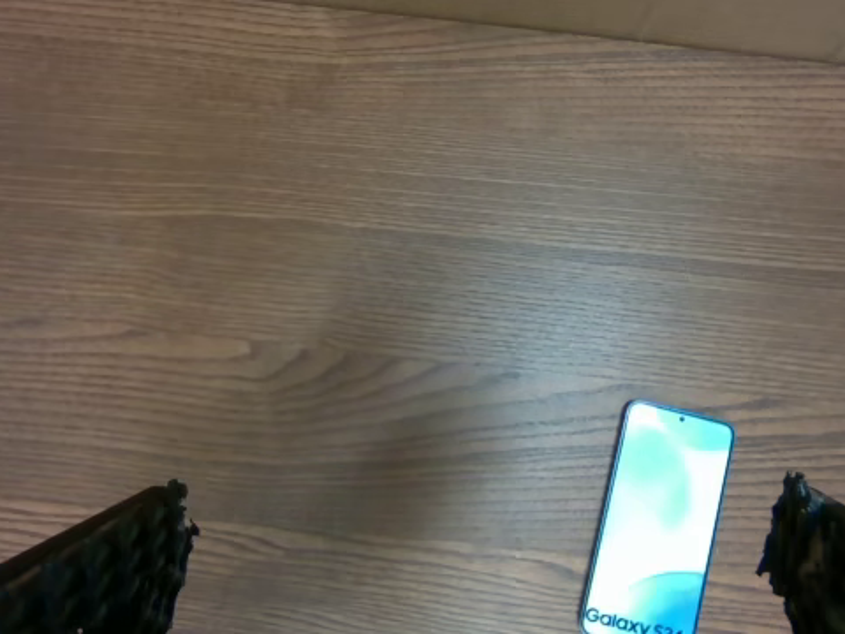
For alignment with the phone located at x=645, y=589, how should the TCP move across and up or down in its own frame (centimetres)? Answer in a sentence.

To aim the arm at the phone, jog it 12 centimeters to the right and 25 centimeters down.

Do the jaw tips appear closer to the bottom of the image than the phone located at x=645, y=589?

No.

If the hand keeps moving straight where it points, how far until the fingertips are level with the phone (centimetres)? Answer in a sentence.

The forward offset of the phone from the gripper's fingertips along the gripper's pointing direction is 19 centimeters.

